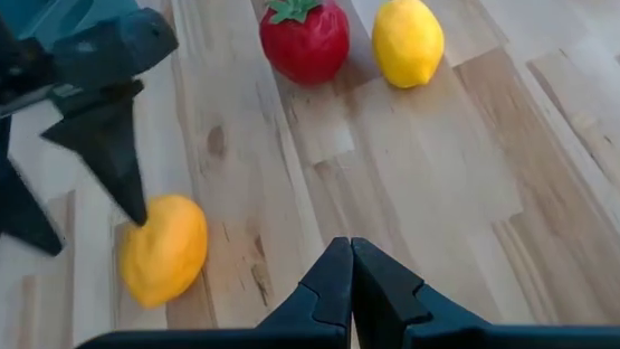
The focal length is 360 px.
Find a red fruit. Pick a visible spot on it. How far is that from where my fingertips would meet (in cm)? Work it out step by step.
Where the fingertips would meet: at (355, 253), depth: about 10.9 cm
Red fruit: at (305, 34), depth: about 24.4 cm
Forward = object depth - fingertip depth = 24.4 - 10.9 = 13.5 cm
Right of the fingertips: about -2.1 cm
Down from the fingertips: about -12.4 cm
Total distance = sqrt(forward^2 + right^2 + down^2) = sqrt(13.5^2 + (-2.1)^2 + (-12.4)^2) = 18.5 cm
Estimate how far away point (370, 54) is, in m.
0.29
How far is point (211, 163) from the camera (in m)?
0.30
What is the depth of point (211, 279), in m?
0.27
